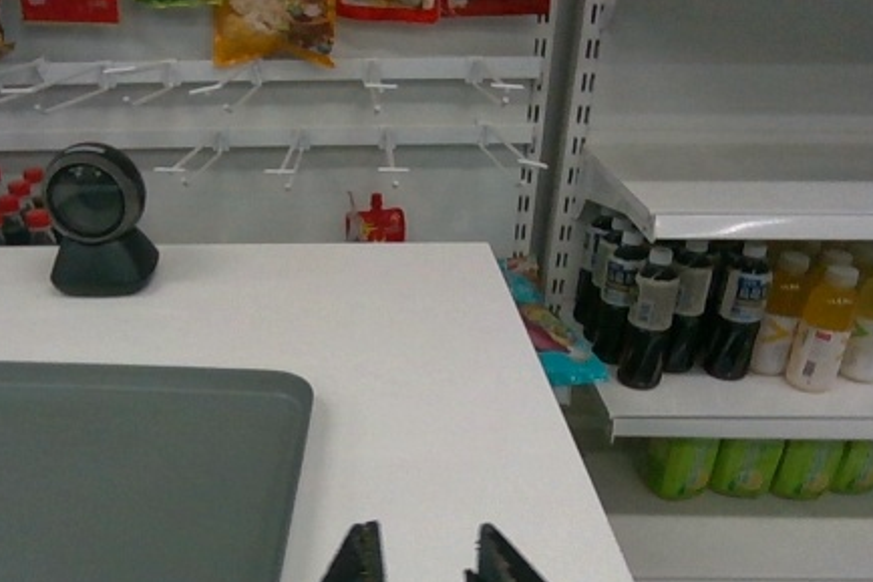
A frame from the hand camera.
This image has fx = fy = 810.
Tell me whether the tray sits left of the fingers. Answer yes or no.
Yes.
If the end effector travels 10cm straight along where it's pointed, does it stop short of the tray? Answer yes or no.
Yes.
